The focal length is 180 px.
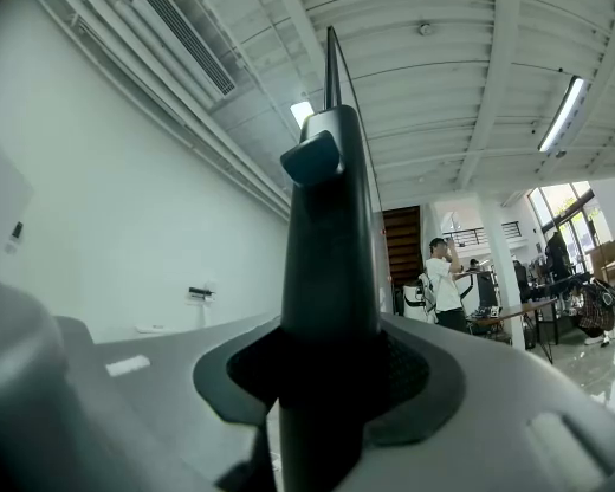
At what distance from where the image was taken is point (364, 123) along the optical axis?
61.54 inches

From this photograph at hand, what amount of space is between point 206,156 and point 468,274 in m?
3.938

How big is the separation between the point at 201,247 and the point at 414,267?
14.051ft

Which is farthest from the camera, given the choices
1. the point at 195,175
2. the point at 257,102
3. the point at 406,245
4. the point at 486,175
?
the point at 406,245

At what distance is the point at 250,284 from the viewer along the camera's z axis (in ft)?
7.568

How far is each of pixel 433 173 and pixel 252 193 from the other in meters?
2.705

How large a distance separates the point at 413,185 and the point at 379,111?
60.07 inches

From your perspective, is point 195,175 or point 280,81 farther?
point 195,175

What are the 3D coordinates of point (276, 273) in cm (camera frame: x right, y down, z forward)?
(-49.7, 44.1, 283.1)

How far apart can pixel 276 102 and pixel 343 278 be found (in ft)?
6.426

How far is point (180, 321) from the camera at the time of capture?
143.1 centimetres

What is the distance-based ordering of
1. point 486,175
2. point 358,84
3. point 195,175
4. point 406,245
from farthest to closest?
point 406,245 > point 486,175 > point 195,175 > point 358,84

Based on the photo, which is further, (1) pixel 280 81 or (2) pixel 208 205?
(2) pixel 208 205

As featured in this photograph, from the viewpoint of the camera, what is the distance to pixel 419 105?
48.90 inches

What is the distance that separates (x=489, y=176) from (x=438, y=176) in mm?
951

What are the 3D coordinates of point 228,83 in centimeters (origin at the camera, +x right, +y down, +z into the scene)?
(-71.1, -132.7, 109.6)

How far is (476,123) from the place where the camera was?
47.35 inches

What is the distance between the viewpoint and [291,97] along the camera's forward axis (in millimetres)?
1365

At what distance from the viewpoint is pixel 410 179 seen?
236.5 cm

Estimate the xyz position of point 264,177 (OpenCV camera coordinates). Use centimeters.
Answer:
(-54.4, -82.3, 207.9)

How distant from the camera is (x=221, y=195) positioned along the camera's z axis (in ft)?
6.622

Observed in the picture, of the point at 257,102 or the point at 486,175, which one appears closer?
the point at 257,102

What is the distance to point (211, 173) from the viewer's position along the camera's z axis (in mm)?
1879
